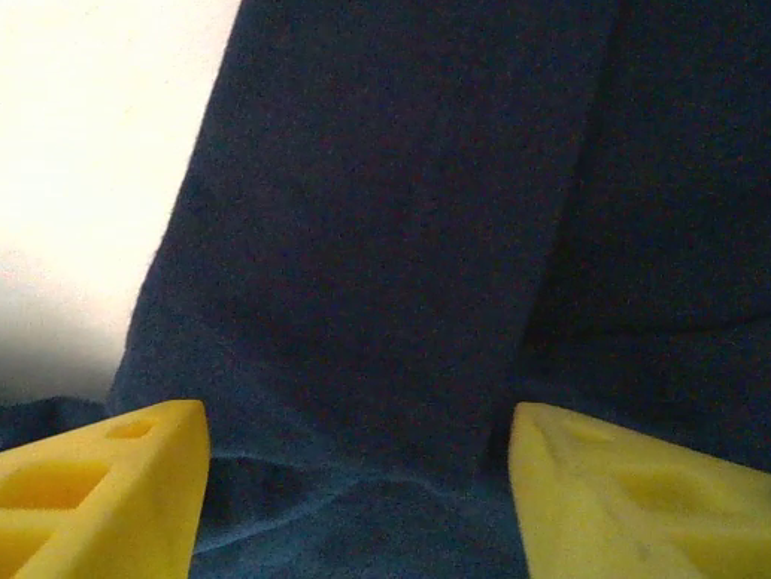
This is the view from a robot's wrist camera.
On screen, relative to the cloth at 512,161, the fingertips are lower.
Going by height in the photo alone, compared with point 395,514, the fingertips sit higher.
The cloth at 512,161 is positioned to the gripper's right.
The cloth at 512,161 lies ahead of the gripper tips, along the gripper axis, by 0.9 in.
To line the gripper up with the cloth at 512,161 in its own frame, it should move 1.0 in to the right and 1.5 in up.
